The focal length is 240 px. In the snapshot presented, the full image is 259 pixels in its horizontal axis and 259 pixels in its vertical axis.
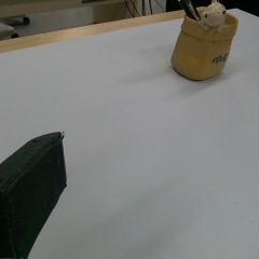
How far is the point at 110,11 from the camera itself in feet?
6.04

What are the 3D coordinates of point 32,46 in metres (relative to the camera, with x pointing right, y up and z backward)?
(-0.168, 0.144, -0.417)

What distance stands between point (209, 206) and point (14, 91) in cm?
25.9

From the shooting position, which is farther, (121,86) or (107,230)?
(121,86)

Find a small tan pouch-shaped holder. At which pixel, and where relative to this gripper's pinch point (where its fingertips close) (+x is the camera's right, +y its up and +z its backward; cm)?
[204,45], offset (8.2, 11.6, -18.7)

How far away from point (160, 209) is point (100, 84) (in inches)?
7.44

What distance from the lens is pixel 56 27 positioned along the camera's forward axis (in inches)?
77.54

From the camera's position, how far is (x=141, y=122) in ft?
0.87

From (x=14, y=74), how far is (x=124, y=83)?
14.9 cm

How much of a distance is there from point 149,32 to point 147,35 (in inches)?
0.42

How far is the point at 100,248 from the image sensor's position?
0.17 metres

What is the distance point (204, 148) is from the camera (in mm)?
242

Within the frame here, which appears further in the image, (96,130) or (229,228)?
(96,130)

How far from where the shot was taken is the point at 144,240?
0.17 m

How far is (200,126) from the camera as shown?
26.5 centimetres

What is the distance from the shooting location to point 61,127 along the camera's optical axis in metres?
0.25

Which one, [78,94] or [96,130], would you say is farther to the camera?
[78,94]

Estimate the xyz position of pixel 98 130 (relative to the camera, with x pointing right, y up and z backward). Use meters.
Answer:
(-0.033, -0.001, -0.254)
